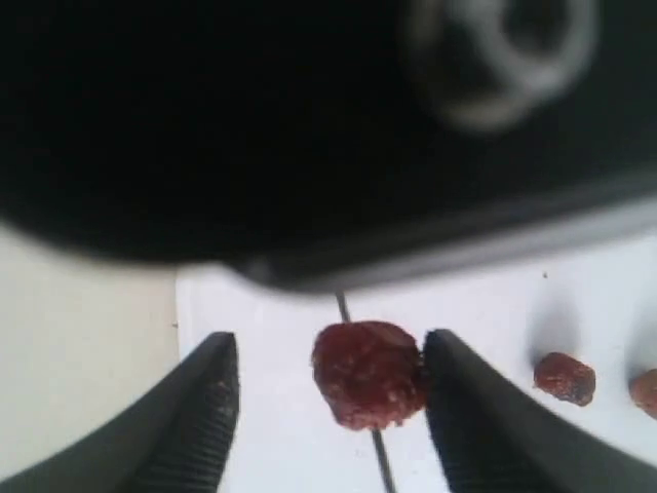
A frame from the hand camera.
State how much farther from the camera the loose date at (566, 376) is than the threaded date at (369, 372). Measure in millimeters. about 119 mm
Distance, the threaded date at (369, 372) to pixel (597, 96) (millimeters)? about 209 mm
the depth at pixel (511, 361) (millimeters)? about 260 mm
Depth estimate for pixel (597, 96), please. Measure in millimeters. about 256 mm
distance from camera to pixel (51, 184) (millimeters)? about 233 mm
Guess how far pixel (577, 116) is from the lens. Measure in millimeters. about 254 mm
